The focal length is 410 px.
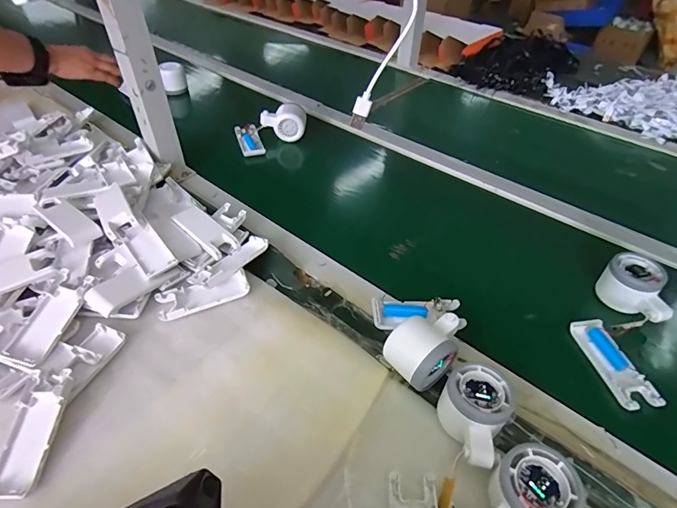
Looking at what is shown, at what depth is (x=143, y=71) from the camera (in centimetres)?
58.2

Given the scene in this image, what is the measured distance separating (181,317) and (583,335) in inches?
17.96

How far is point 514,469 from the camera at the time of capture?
32.1 centimetres

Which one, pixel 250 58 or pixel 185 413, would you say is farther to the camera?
pixel 250 58

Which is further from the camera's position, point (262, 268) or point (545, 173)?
point (545, 173)

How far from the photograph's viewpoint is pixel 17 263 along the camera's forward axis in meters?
0.46

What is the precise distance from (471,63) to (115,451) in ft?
3.56

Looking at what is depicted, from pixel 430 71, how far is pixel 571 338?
80.9 centimetres

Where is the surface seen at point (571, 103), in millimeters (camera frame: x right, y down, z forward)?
(514, -331, 911)

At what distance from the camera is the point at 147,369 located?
42.2 centimetres

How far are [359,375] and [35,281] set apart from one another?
0.37 metres

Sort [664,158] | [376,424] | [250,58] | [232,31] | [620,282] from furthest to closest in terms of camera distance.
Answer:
[250,58], [232,31], [664,158], [620,282], [376,424]

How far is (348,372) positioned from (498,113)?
767 mm

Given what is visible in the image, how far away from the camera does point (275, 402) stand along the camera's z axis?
39.7 centimetres

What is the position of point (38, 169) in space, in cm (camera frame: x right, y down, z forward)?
(-44.0, -12.4, 60.7)

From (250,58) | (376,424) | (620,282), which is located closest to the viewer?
(376,424)

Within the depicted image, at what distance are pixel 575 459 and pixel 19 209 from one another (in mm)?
695

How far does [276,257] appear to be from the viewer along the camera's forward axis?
1.758 feet

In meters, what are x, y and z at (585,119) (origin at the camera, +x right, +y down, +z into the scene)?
(0.517, -0.280, 0.864)

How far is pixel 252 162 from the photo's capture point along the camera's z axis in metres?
0.75

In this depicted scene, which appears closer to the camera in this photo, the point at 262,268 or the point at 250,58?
the point at 262,268

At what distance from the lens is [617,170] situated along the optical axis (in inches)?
31.24

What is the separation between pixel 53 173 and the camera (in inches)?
24.13
